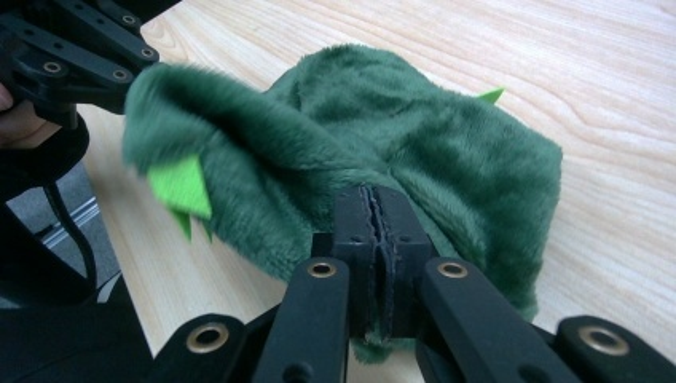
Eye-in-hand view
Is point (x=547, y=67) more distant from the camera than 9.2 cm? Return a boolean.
true
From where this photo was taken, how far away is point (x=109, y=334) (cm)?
approximately 21.0 cm
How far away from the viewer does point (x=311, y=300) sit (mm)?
approximately 61 mm
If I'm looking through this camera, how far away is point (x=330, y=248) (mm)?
approximately 85 mm
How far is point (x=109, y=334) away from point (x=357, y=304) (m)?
approximately 0.206 m
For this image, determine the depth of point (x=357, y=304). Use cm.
approximately 7.7 cm
